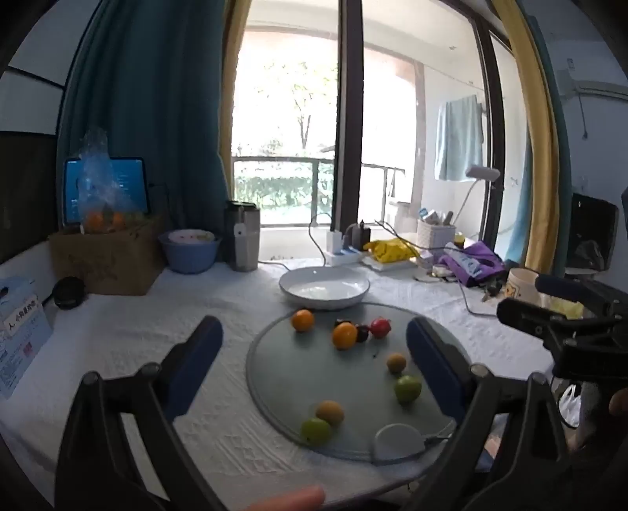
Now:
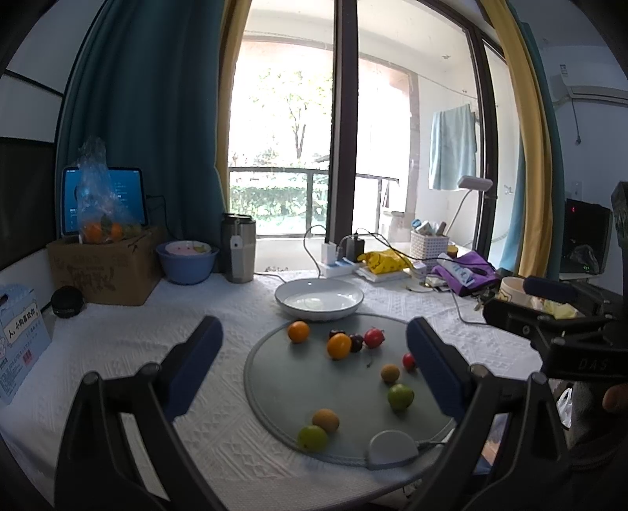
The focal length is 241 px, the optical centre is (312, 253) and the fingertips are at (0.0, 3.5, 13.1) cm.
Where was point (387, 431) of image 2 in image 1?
[393, 424]
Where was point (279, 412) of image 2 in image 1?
[282, 403]
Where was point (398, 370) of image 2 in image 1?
[404, 360]
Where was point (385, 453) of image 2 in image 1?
[391, 447]
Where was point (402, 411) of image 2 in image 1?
[409, 404]
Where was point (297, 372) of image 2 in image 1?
[301, 362]
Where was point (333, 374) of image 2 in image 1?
[338, 364]
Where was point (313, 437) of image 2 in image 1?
[316, 430]
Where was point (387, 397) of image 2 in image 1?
[393, 388]
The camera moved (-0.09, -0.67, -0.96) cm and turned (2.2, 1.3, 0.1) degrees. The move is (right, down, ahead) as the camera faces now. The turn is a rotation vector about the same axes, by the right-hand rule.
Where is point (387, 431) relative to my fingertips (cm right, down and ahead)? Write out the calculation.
In image 1: (393, 424)
Lens distortion: too large to triangulate
Estimated depth ≈ 18.6 cm
Right of the camera ≈ 7.6 cm
Down from the camera ≈ 18.0 cm
Offset = (right, down, depth) - fingertips = (7.6, 18.0, 18.6) - (0.0, 3.5, 13.1) = (7.6, 14.5, 5.5) cm
Would closing now pinch that exact spot? no
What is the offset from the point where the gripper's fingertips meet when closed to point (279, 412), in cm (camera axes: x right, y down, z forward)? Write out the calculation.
In image 1: (282, 403)
Lens distortion: too large to triangulate
Estimated depth ≈ 22.4 cm
Right of the camera ≈ -3.6 cm
Down from the camera ≈ 17.7 cm
Offset = (right, down, depth) - fingertips = (-3.6, 17.7, 22.4) - (0.0, 3.5, 13.1) = (-3.6, 14.2, 9.3) cm
Would closing now pinch that exact spot? no
